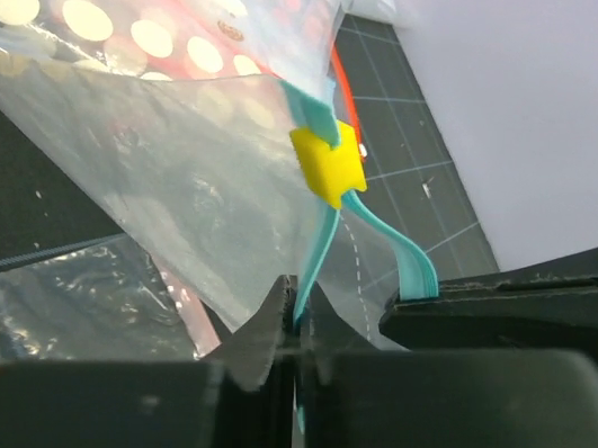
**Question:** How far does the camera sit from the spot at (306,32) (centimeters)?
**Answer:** approx. 51.2 cm

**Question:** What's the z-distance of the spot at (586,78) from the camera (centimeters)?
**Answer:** approx. 64.7 cm

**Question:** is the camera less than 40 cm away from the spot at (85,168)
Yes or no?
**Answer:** yes

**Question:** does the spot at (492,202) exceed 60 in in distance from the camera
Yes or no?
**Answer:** no

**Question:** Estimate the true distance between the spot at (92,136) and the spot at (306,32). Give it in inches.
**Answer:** approx. 12.4 in

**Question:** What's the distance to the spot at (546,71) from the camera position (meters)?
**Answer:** approx. 0.677 m

